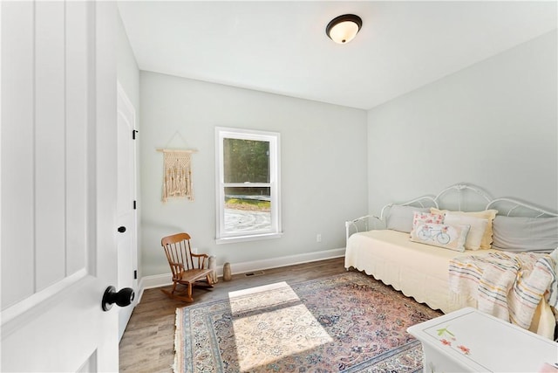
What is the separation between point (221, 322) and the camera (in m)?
2.09

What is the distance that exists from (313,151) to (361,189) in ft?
4.11

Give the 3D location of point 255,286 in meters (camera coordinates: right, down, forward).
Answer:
(-0.30, 1.24, 2.83)

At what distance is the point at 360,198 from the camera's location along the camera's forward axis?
432 centimetres

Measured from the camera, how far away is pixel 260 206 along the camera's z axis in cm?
360

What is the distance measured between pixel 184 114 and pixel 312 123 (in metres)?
2.02

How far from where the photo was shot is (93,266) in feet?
1.90

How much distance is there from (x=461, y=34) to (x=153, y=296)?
14.1 feet

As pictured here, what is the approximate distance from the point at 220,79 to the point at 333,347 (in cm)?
326

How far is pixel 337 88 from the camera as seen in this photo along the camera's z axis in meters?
3.44

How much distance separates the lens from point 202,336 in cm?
190

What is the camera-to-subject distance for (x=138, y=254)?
2635mm

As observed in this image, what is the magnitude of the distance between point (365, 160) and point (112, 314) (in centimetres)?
438

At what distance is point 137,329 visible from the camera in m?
2.01

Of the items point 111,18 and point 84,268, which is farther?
point 111,18

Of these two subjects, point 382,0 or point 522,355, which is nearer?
point 522,355

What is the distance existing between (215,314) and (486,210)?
3.21 metres

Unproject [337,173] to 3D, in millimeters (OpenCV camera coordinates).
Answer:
(1056, -235, 4098)

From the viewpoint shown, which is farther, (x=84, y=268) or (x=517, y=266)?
(x=517, y=266)

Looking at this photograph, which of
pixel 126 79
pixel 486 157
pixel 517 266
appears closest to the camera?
pixel 517 266

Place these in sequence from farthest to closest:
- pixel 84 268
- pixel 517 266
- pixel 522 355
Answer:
pixel 517 266 → pixel 522 355 → pixel 84 268

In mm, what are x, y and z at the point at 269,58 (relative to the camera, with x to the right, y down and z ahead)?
(-106, -1471, 2639)

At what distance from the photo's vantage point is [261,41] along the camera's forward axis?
234 centimetres
